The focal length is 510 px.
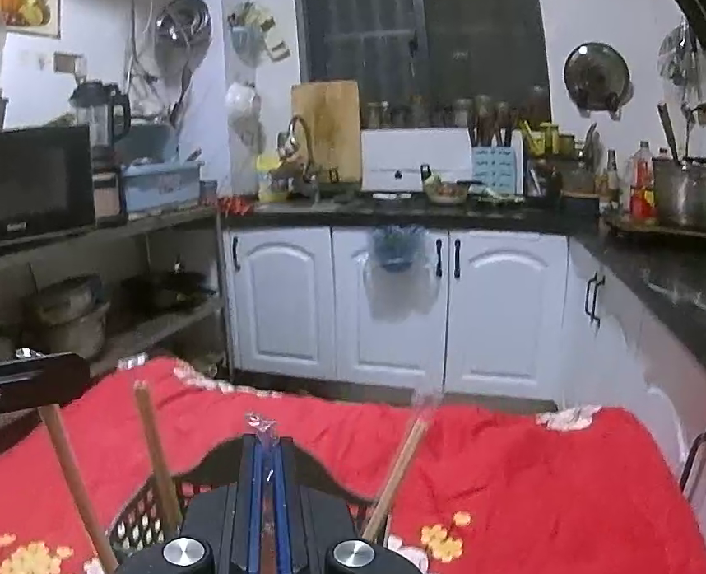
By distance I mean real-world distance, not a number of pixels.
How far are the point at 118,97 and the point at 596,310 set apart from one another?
1447 mm

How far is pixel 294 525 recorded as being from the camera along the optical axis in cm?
8.7

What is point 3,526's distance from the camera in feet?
1.256

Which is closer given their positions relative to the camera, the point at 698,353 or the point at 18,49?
the point at 698,353

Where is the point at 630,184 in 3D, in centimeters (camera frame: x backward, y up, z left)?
(-175.5, 41.2, -110.9)

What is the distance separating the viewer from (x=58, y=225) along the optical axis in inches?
39.56

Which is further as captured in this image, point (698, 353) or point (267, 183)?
point (267, 183)

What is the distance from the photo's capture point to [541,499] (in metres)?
0.457

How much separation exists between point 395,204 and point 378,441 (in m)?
1.432

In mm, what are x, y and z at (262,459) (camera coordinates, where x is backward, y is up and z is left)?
(-111, -40, 20)

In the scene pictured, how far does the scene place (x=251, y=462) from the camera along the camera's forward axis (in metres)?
0.108

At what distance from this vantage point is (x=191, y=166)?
170.9 centimetres

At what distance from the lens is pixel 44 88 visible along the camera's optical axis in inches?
54.78

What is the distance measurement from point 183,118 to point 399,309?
4.116 ft

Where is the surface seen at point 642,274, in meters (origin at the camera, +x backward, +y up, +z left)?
(-0.759, 0.030, -0.495)

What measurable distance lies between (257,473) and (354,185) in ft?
7.235

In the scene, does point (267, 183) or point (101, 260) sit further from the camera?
point (267, 183)

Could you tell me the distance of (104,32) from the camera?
5.328 feet

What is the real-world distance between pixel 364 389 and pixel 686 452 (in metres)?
1.446

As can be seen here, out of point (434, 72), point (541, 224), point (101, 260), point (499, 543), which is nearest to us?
point (499, 543)

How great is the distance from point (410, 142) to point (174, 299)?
1.217m

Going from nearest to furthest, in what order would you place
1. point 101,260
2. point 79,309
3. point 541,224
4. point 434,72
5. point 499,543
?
point 499,543
point 79,309
point 541,224
point 101,260
point 434,72

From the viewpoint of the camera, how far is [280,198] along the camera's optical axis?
227.8 centimetres
